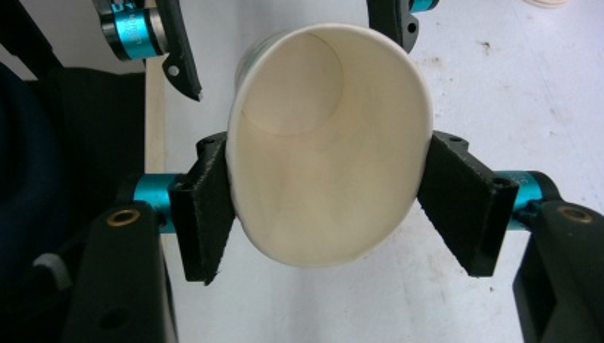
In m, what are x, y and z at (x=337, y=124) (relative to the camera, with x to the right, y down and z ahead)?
(0.015, -0.020, 0.133)

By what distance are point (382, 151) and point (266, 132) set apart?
54mm

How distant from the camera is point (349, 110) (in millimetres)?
127

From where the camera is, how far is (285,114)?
13.6 cm

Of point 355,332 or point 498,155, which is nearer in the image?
point 355,332

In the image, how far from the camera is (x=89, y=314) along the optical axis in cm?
4.7

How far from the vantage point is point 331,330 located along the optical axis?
18.4cm

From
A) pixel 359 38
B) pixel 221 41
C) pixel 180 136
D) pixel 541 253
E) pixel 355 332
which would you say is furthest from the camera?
pixel 221 41

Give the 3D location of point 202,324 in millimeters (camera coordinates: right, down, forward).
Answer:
(-57, 87, 180)

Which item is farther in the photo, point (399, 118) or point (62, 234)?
point (62, 234)

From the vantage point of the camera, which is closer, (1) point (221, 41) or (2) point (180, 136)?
(2) point (180, 136)

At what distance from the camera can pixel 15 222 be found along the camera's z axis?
22.3cm

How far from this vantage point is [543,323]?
2.42 inches

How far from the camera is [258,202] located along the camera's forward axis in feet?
0.33

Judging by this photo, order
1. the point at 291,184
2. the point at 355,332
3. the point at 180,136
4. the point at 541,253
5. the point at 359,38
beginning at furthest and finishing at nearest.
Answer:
the point at 180,136
the point at 355,332
the point at 291,184
the point at 359,38
the point at 541,253

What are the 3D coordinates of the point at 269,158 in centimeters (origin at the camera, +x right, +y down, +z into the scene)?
(-1.3, -0.5, 12.3)

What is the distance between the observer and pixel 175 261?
7.44 inches

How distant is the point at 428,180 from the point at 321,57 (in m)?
0.06

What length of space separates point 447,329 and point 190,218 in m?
0.18

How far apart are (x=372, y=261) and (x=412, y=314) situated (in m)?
0.04

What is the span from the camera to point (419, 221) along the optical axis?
20.9 centimetres

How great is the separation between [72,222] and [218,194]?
260mm

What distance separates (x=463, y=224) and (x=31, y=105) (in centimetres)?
34.0
